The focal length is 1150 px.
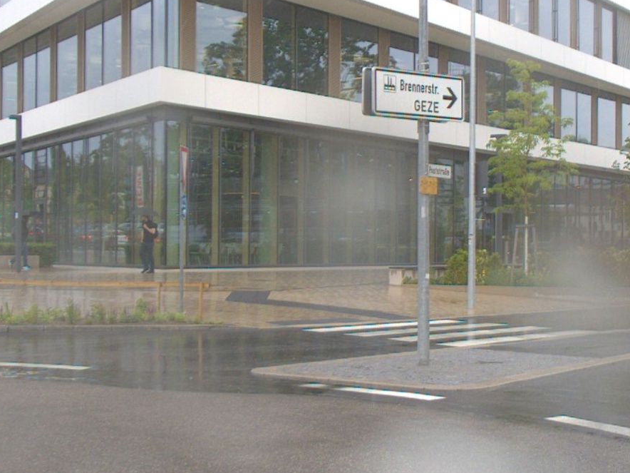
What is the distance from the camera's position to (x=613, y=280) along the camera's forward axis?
29.3 m

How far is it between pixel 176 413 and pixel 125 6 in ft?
106

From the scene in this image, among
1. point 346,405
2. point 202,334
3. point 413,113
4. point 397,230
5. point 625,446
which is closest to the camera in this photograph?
point 625,446

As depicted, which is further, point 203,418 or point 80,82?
point 80,82

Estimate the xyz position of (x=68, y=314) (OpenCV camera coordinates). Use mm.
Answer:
(-4091, 1242, 19321)

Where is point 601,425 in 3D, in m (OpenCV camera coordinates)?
(2.42, 1.52, 9.63)

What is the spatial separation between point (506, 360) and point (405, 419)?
5180 mm

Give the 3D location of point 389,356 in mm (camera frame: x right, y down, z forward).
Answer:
(975, 1493, 15070)

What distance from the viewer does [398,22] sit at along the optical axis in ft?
150

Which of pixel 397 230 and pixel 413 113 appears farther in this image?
pixel 397 230

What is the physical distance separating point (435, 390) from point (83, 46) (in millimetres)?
35408

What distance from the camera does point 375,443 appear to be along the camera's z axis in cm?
865

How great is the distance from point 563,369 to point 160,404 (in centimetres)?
524

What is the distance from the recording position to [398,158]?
48.8 metres

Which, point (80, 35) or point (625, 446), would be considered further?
point (80, 35)

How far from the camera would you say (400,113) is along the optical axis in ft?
45.9

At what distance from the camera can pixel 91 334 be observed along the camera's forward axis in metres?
18.5

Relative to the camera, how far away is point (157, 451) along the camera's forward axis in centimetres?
822

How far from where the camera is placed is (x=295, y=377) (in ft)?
43.6

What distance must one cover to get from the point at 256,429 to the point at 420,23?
3809 cm

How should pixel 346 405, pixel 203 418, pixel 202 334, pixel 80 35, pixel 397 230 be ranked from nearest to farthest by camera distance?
pixel 203 418 < pixel 346 405 < pixel 202 334 < pixel 80 35 < pixel 397 230

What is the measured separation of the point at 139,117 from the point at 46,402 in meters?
29.3

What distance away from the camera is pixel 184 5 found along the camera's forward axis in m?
38.0
